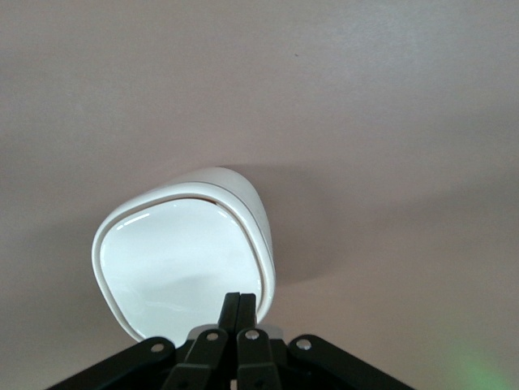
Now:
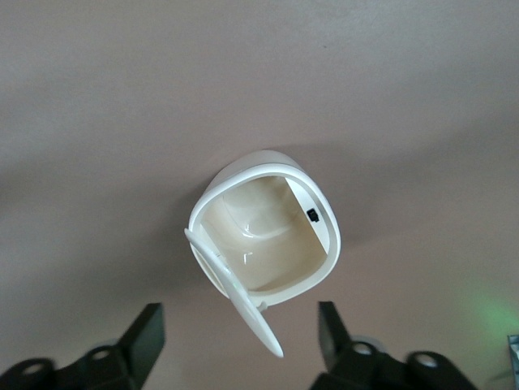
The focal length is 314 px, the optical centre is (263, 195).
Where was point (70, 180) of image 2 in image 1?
[0, 179]
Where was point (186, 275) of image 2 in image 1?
hidden
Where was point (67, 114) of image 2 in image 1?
[2, 104]
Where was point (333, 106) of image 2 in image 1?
[302, 124]
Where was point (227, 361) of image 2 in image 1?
out of view
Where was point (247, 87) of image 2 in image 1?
[205, 93]
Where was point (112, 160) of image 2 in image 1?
[49, 161]
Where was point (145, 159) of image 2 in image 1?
[86, 163]
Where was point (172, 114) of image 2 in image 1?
[119, 116]
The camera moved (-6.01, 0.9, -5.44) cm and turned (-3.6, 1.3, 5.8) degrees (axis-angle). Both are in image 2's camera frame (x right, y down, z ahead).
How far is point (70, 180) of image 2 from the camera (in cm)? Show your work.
Match in image 1: (0, 179)
Lens distortion: small
With the camera's turn undone = (0, 179) rotated by (3.6, -1.3, -5.8) degrees = (-14, 186)
Disparity in x = -14 − 70 = -84 px
Pixels from centre = -14 − 263 = -277 px
Depth = (focal length × move right − pixels from centre × move ahead) ÷ disparity = (314 × (-6.01) − (-277) × (-5.44)) ÷ (-84) = (-1887.14 − 1506.88) ÷ (-84) = -3394.02 ÷ (-84) = 40.4 cm
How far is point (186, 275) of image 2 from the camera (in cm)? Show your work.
Match in image 1: hidden, so can't triangulate
Depth ≈ 44.3 cm
